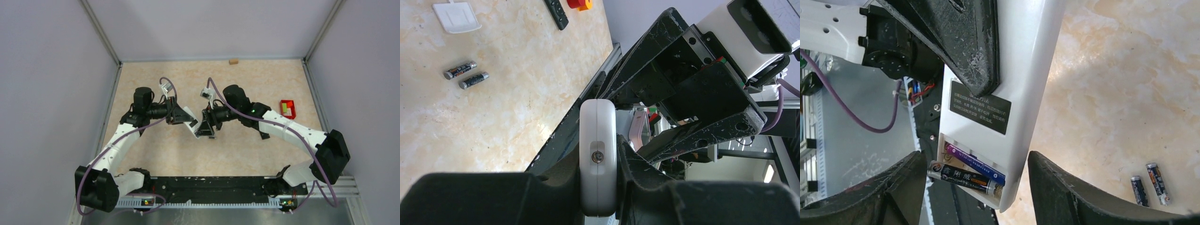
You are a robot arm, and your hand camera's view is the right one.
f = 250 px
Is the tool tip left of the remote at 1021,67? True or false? true
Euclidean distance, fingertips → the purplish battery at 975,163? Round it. Around 1 centimetre to the purplish battery at 975,163.
